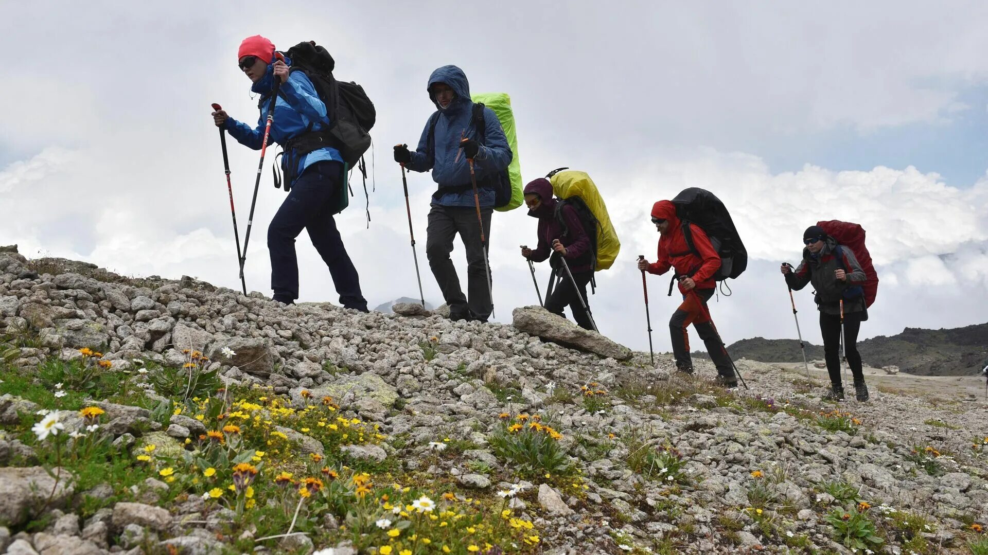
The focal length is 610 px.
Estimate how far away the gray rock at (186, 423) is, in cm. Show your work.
Endpoints: (171, 415), (205, 432)
Real size ≈ 23.7 cm
Apparent size = √((205 - 171)² + (432 - 415)²) = 38 px
Distance = focal length · real size / apparent size = 610 · 23.7 / 38 = 380.4 cm
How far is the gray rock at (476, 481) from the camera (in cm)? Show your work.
Endpoints: (458, 479), (491, 482)
Real size ≈ 22.9 cm
Apparent size = √((491 - 458)² + (482 - 479)²) = 33 px
Distance = focal length · real size / apparent size = 610 · 22.9 / 33 = 423.3 cm
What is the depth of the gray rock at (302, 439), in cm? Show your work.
Endpoints: (275, 429), (324, 450)
Real size ≈ 36.7 cm
Apparent size = √((324 - 275)² + (450 - 429)²) = 53 px
Distance = focal length · real size / apparent size = 610 · 36.7 / 53 = 422.4 cm
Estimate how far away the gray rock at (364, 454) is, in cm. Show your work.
Endpoints: (340, 450), (387, 454)
Real size ≈ 33.3 cm
Apparent size = √((387 - 340)² + (454 - 450)²) = 47 px
Distance = focal length · real size / apparent size = 610 · 33.3 / 47 = 432.2 cm
